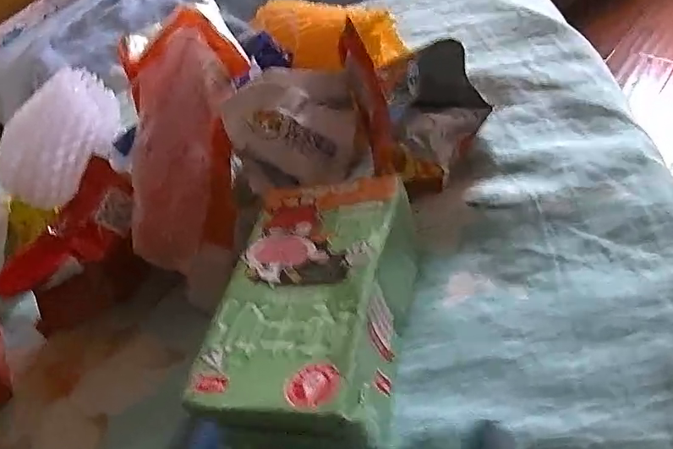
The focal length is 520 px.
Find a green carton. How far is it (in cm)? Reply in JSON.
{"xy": [294, 368], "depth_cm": 12.8}
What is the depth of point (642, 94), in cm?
95.8
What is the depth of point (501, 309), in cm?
15.4
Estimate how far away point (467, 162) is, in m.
0.201
